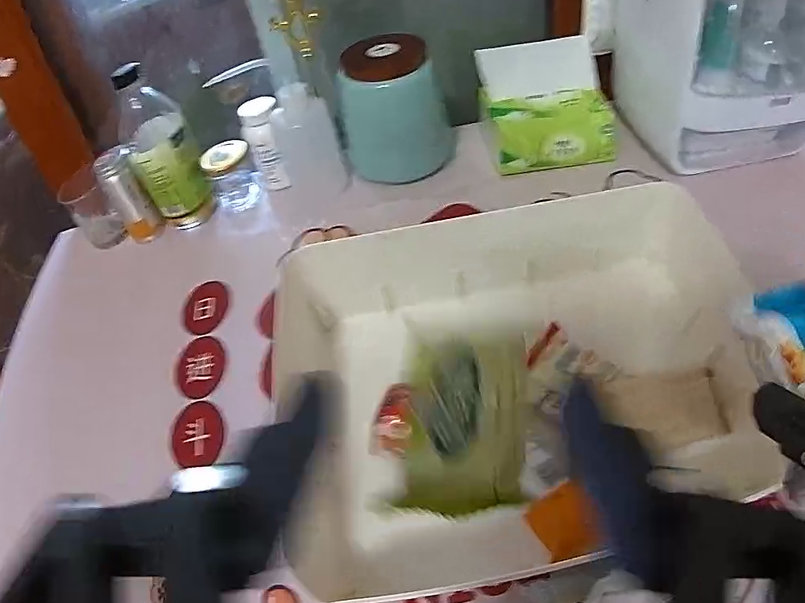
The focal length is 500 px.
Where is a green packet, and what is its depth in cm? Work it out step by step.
Position in the image: (454, 427)
Edge pixels: (377, 428), (524, 428)
Apparent span = 524 - 377 = 147 px
True span ≈ 9.7 cm
Distance = focal length * true span / apparent span = 500 * 9.7 / 147 = 33.0 cm
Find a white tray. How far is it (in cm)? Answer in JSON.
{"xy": [637, 278], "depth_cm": 40.4}
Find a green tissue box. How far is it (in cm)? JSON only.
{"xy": [544, 107], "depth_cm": 47.8}
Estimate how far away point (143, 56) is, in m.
0.454
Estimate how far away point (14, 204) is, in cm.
101.5
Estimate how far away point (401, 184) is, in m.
0.523
